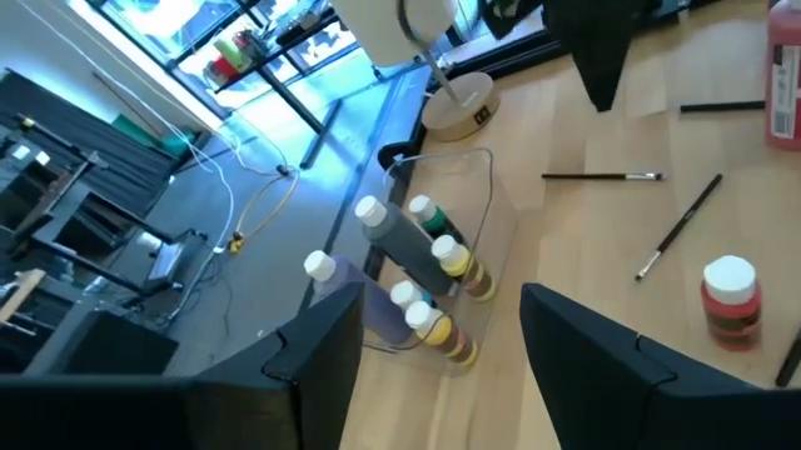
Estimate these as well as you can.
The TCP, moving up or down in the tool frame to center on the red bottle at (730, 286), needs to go 69 mm down.
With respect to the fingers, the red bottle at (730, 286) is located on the right.
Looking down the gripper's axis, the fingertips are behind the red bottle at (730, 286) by 137 mm.
